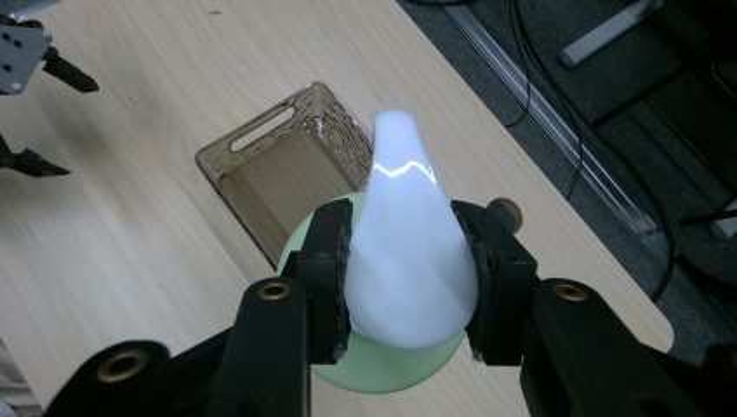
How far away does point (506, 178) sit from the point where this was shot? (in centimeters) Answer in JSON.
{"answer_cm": 48.9}

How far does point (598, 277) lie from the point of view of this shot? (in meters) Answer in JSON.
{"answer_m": 0.470}

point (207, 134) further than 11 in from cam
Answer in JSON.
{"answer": true}

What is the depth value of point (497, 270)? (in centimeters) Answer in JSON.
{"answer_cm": 7.6}

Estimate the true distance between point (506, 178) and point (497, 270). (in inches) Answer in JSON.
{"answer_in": 17.4}

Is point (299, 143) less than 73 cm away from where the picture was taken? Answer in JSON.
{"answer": true}

